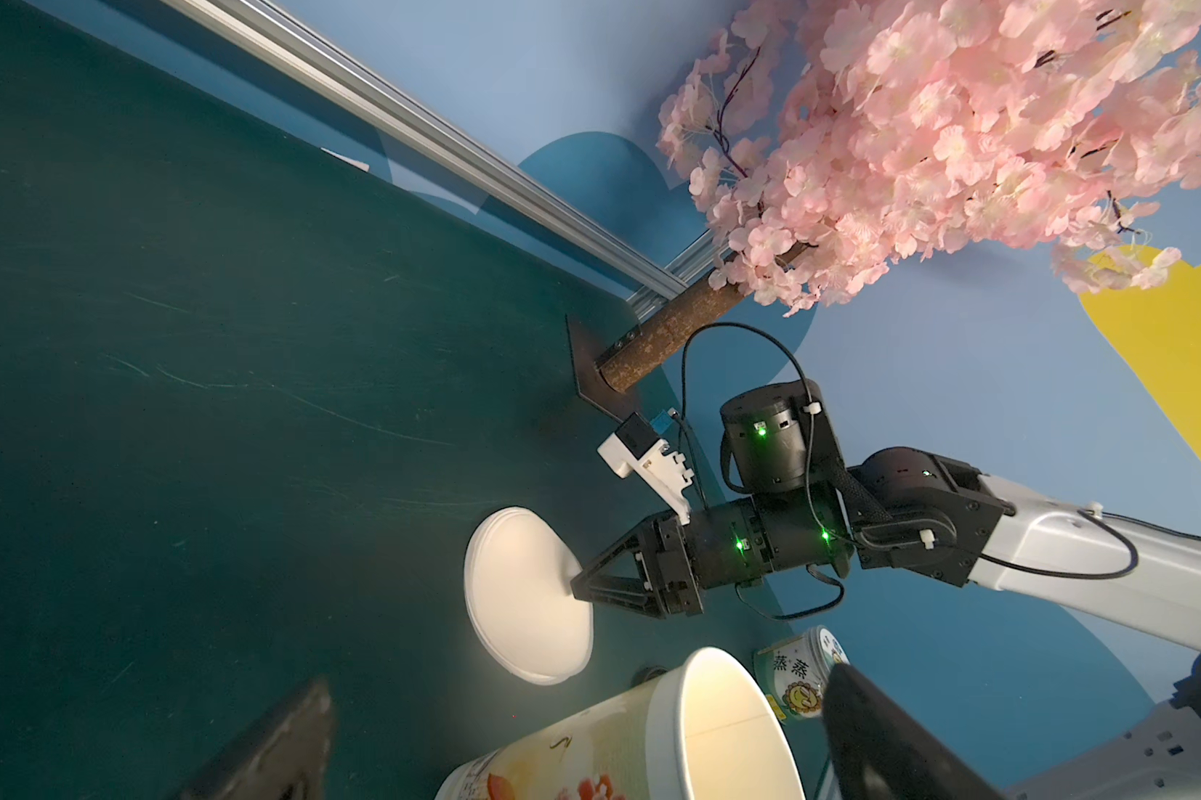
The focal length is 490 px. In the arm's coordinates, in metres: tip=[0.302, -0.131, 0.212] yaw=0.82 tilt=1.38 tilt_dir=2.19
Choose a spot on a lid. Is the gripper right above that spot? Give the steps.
Lid: at (535, 626)
Where the gripper would land: below the image
Error right in the image ≈ 0.159 m
Error up in the image ≈ 0.117 m
Image right, in the arm's axes = (cos(yaw), sin(yaw)) = (cos(0.82), sin(0.82)) = (0.682, 0.731)
Image up, in the arm's axes = (-sin(yaw), cos(yaw)) = (-0.731, 0.682)
Move = error right · image right + error up · image up = 0.159 · (0.682, 0.731) + 0.117 · (-0.731, 0.682) = (0.023, 0.196) m
New position = tip + move = (0.302, -0.131) + (0.023, 0.196) = (0.325, 0.065) m
Distance to move = √(0.023² + 0.196²) = 0.197 m
Lined up (within 0.02 m)? 0.197 ≥ 0.02, so no
